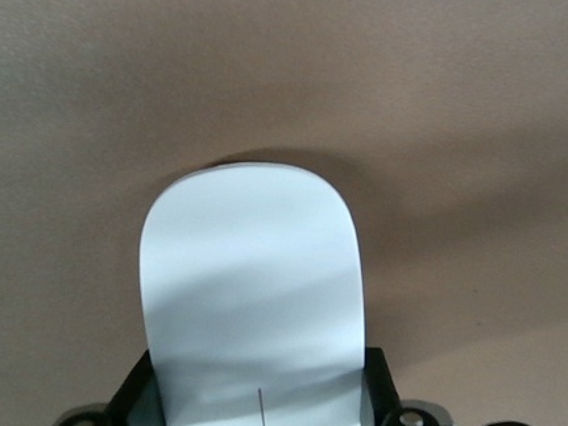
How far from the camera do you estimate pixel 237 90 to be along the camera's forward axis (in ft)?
0.43

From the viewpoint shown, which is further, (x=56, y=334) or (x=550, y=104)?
(x=56, y=334)

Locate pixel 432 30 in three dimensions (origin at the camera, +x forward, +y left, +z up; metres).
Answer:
(0.127, -0.038, 0.047)

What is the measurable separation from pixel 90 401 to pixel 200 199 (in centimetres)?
9.0

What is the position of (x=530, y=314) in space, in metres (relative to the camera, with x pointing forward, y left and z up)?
(0.166, -0.080, -0.033)

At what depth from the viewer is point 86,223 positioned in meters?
0.15

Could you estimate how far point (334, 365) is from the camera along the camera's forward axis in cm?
15.0

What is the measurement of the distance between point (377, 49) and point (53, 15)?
0.266 feet

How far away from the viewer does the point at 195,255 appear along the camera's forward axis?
0.14 metres

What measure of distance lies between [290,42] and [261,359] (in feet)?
0.29

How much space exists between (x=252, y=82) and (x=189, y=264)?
51 mm

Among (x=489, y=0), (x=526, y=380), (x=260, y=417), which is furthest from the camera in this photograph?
(x=526, y=380)

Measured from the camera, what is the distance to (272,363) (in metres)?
0.15

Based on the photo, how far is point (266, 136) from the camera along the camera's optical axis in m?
0.14

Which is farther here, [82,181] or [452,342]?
[452,342]

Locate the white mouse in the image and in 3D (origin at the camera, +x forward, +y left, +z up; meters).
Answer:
[253,306], at (0.142, 0.008, -0.025)

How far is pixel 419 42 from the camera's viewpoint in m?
0.13

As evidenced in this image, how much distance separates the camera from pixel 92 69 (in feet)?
0.42
